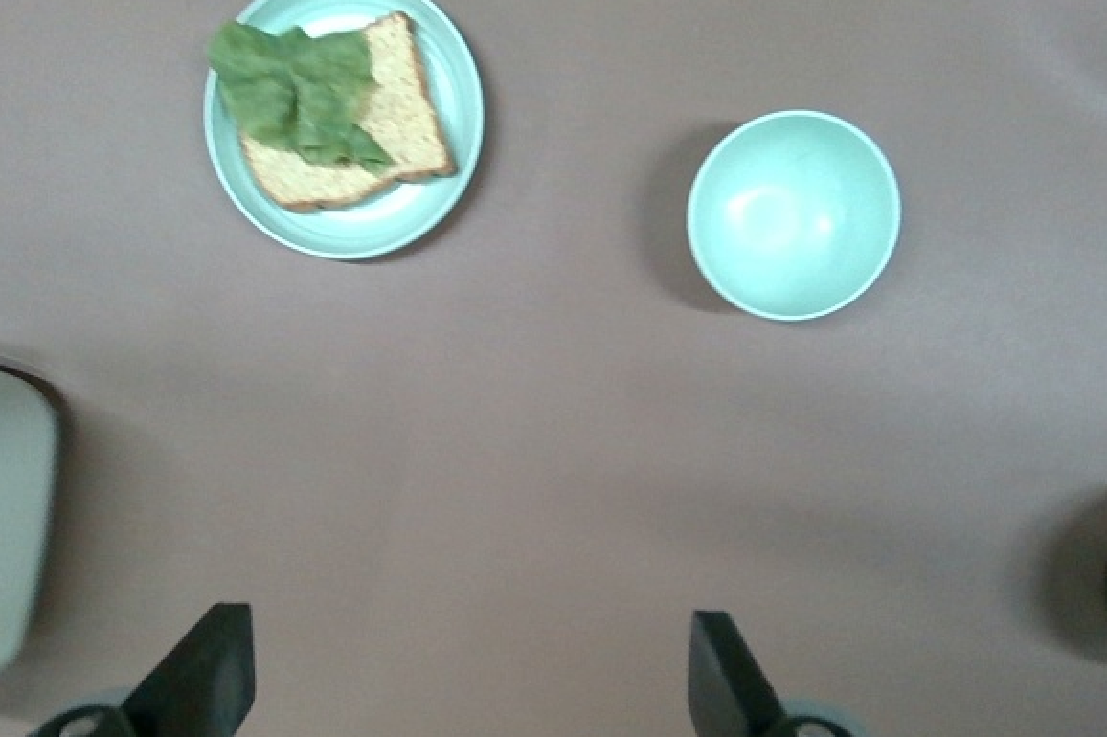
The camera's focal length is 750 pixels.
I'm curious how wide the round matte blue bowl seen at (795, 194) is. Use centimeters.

Approximately 13.8 centimetres

